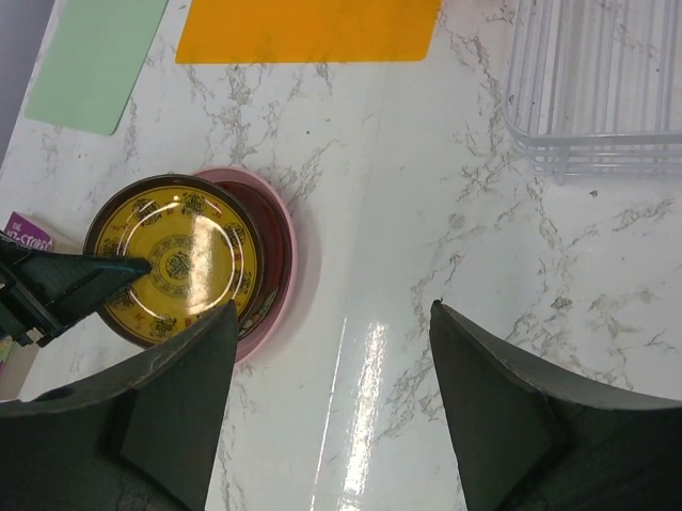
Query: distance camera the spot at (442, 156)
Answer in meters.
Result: 0.344m
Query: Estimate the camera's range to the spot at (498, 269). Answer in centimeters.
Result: 30.9cm
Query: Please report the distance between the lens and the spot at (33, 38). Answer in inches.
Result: 26.0in
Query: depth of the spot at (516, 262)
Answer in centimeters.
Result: 30.5cm
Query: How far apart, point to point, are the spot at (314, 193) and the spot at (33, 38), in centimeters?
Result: 61.7cm
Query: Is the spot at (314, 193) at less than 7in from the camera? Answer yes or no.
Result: no
